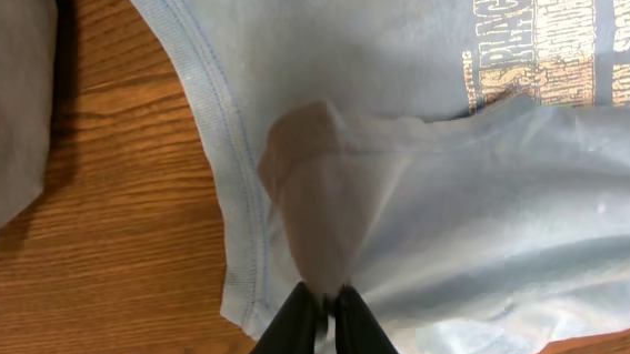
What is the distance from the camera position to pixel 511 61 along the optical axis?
0.159 meters

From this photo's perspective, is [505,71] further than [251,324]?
No

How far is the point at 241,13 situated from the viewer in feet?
0.540

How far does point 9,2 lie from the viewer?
0.140 meters

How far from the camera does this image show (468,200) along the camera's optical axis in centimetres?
17.1

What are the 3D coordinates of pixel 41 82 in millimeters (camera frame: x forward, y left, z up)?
(157, 117, 40)

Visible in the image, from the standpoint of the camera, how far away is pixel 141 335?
0.758 ft

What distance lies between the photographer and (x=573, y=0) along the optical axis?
14.9 cm

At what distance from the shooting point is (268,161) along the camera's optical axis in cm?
18.3

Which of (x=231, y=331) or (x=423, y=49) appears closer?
(x=423, y=49)

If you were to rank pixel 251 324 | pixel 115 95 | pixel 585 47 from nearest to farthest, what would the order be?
pixel 585 47
pixel 115 95
pixel 251 324

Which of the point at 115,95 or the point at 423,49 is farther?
the point at 115,95

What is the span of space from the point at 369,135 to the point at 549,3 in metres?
0.096

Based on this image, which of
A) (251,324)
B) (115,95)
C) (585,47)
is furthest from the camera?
(251,324)

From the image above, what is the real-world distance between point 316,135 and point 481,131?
79 millimetres

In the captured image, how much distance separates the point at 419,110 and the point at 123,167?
156 mm

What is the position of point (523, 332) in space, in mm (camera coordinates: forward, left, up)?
(195, -116, -86)

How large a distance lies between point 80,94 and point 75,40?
26mm

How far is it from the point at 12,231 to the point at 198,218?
113 mm

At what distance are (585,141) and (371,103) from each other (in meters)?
0.101

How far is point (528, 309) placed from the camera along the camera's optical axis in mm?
187

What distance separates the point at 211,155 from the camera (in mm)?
186

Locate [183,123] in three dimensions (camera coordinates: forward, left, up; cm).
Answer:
(18.4, 6.6, 2.7)
